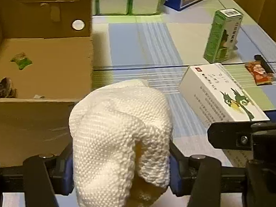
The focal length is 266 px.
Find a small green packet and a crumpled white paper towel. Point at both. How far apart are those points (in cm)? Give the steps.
Small green packet: at (21, 60), depth ~ 49.4 cm
Crumpled white paper towel: at (120, 135), depth ~ 10.9 cm
Offset in the image plane ~ 21.0 cm
Depth offset = 49.4 - 10.9 = 38.5 cm
Straight-line distance = sqrt(offset in the image plane**2 + depth offset**2) = sqrt(21.0**2 + 38.5**2) = 43.9 cm
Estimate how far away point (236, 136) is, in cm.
15.7
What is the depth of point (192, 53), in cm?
57.4
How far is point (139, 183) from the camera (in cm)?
12.4
